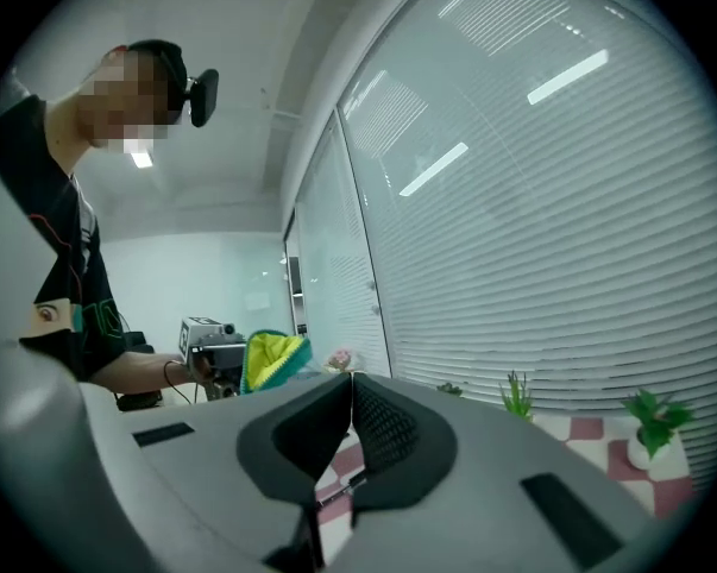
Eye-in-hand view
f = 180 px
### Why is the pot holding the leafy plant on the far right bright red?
It isn't red; the pot is white.

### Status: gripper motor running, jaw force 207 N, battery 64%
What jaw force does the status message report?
207 N

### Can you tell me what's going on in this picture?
A person wearing a cap and a head-mounted device holds a gripper-like device near a yellow and teal fabric item, in a room with glass partitions, blinds and potted plants on a checkered cloth.

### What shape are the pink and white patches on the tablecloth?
Squares, in a checkered pattern

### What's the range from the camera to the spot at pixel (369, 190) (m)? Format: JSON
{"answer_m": 0.700}

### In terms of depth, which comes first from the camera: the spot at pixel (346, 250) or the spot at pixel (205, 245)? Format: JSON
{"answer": "spot at pixel (346, 250)"}

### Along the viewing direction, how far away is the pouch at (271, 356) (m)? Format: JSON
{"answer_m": 0.199}

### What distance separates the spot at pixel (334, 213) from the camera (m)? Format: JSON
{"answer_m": 0.993}

